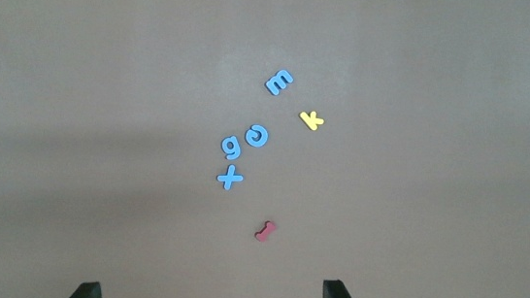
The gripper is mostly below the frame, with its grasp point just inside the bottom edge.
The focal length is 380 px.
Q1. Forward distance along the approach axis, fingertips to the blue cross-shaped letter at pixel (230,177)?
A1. Around 39.4 cm to go.

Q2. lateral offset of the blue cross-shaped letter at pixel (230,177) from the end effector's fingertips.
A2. From here, 0.4 cm right.

